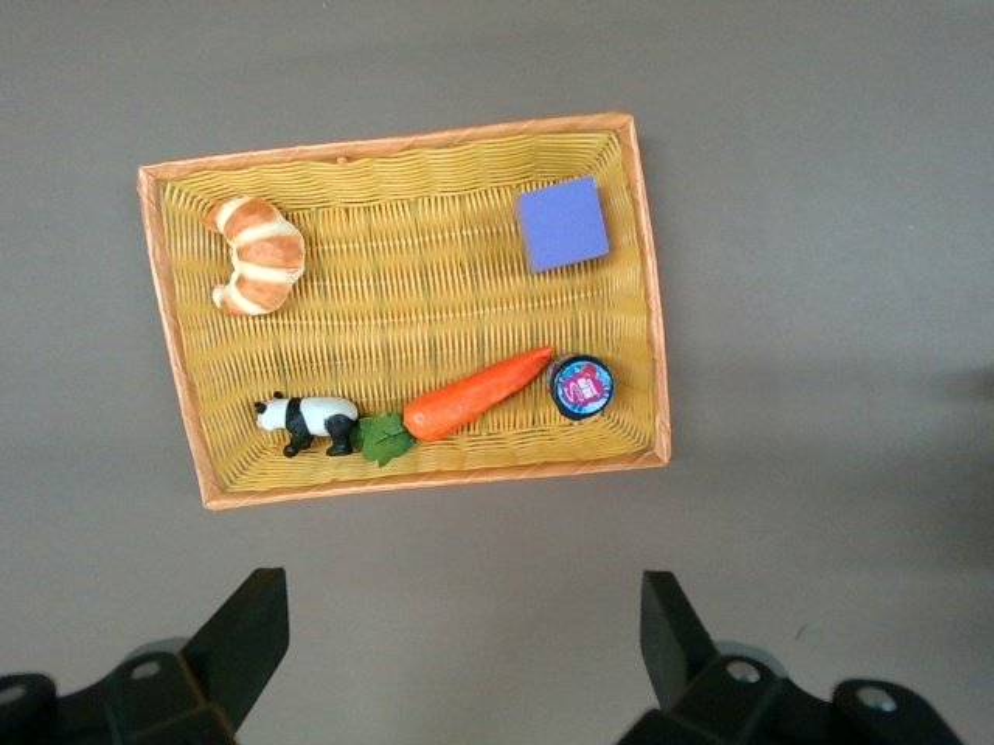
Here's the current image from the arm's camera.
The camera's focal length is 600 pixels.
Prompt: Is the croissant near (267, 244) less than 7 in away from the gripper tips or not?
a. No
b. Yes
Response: a. No

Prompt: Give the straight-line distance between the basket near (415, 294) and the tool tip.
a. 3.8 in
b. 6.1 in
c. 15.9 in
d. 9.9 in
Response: c. 15.9 in

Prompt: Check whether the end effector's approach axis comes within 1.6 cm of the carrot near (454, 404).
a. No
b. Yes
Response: a. No

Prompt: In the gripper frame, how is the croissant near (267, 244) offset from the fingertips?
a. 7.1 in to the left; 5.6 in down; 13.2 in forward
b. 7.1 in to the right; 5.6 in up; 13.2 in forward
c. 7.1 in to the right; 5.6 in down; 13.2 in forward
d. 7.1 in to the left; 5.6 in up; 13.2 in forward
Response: d. 7.1 in to the left; 5.6 in up; 13.2 in forward

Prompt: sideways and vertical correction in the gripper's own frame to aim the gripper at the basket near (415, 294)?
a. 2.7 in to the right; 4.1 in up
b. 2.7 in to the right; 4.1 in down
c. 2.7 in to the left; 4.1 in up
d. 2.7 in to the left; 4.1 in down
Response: c. 2.7 in to the left; 4.1 in up

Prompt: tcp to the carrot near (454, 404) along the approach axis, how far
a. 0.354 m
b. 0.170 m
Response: a. 0.354 m

